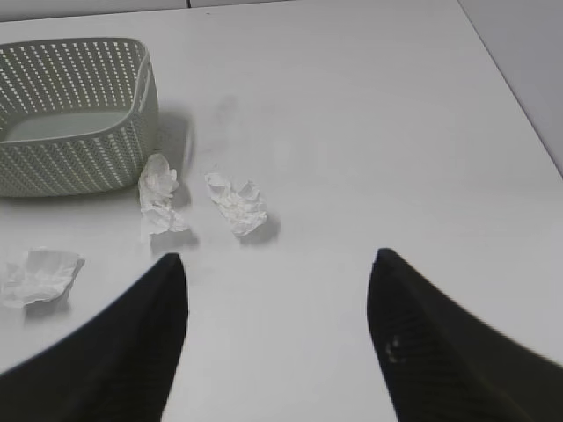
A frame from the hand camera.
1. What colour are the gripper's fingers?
The gripper's fingers are black.
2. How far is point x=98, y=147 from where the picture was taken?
366 millimetres.
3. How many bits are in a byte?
Eight bits
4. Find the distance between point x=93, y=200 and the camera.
430 millimetres.
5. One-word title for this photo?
Cleanup
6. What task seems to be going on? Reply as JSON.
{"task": "picking up crumpled white tissues and putting them in the basket"}
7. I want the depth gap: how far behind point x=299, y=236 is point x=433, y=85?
127 millimetres.
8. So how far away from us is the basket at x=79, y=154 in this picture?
367 millimetres.
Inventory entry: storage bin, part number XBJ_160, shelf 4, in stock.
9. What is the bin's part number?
The bin's part number is XBJ_160.
